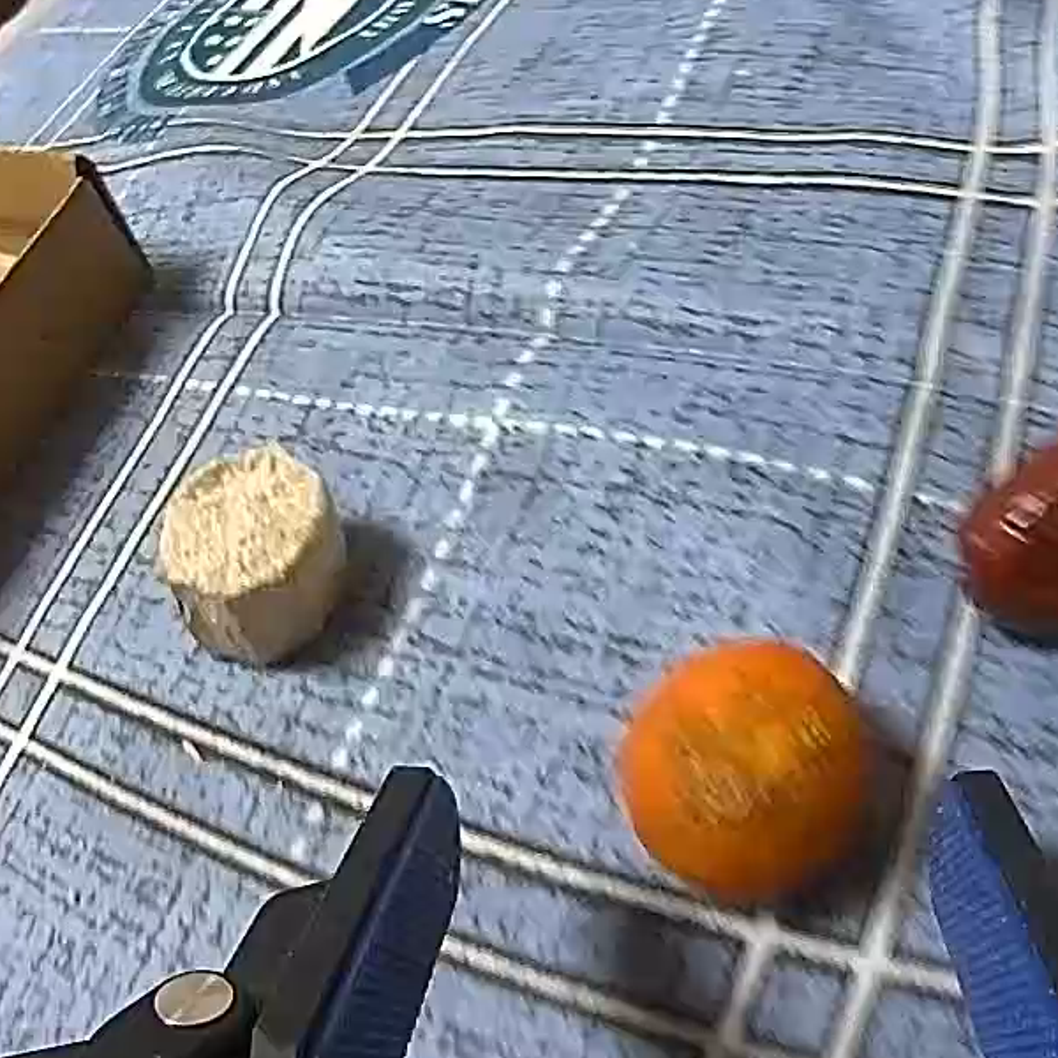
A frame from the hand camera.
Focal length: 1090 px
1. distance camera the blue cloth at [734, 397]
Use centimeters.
17.8cm
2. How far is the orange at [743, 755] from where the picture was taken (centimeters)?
12.0cm
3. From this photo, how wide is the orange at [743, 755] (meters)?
0.029m
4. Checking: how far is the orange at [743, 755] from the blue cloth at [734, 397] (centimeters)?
7.4cm
